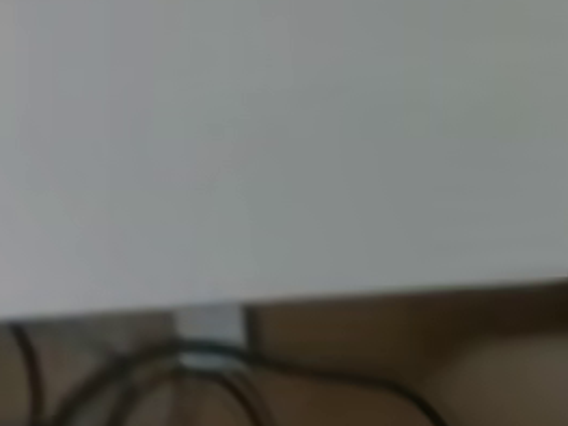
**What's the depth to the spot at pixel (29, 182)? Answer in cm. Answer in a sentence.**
That's 46.3 cm.

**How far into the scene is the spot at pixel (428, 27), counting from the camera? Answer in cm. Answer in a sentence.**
It's about 45.0 cm away.

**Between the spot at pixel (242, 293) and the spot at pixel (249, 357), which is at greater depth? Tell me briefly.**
Farther: the spot at pixel (249, 357)

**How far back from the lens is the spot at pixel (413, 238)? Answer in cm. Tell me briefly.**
Roughly 44.4 cm from the viewpoint.

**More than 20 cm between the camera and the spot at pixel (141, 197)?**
yes

